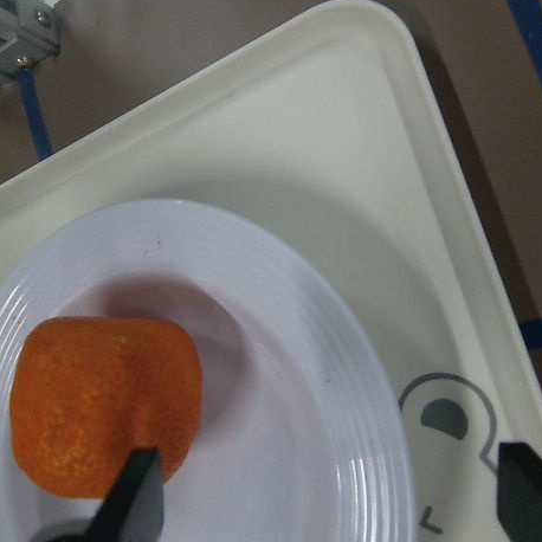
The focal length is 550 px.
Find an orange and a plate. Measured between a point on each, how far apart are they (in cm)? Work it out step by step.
Orange: at (105, 387), depth ~ 18.9 cm
Plate: at (299, 456), depth ~ 22.5 cm
Offset across the image ~ 7.7 cm
Depth offset = 22.5 - 18.9 = 3.6 cm
Straight-line distance = sqrt(offset across the image**2 + depth offset**2) = sqrt(7.7**2 + 3.6**2) = 8.5 cm
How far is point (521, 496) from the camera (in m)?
0.130
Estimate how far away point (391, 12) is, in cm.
21.5
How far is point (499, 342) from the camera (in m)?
0.197
